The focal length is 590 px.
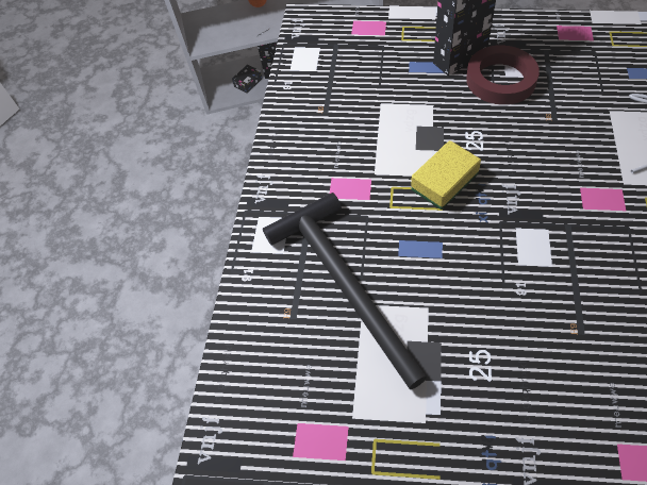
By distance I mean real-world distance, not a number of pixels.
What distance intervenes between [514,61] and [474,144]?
18.7 cm

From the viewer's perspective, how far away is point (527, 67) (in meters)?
0.921

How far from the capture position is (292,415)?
0.684 metres

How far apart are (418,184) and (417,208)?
0.035 metres

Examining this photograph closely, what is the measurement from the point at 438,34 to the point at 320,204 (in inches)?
13.91

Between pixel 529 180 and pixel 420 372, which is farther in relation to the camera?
pixel 529 180

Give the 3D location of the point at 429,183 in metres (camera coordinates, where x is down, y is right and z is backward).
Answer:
(-0.082, 0.147, -0.804)

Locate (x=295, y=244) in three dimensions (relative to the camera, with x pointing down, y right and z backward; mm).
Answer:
(2, -38, -811)

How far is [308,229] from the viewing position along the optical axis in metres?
0.792

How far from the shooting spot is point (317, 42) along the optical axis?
3.391ft

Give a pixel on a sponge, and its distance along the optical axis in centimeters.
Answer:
[445,174], 80.9 centimeters

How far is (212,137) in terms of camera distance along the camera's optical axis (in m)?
2.193

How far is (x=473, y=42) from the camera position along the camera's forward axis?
0.933m

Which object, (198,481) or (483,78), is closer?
(198,481)

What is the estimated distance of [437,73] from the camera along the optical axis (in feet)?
3.167

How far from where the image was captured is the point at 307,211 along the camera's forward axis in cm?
80.7

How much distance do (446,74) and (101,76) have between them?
186.5cm

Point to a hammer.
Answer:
(346,281)
